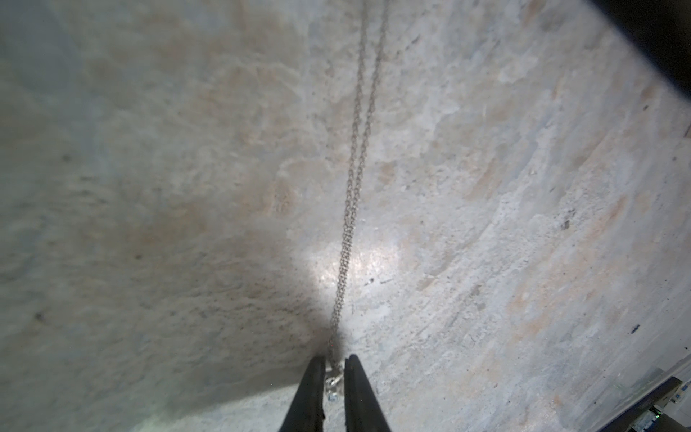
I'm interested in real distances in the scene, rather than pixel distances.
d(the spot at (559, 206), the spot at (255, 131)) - 146 mm
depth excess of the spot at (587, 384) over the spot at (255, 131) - 187 mm
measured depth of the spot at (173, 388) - 77 mm
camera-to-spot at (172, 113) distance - 53 mm
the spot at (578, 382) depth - 235 mm
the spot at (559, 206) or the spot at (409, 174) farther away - the spot at (559, 206)
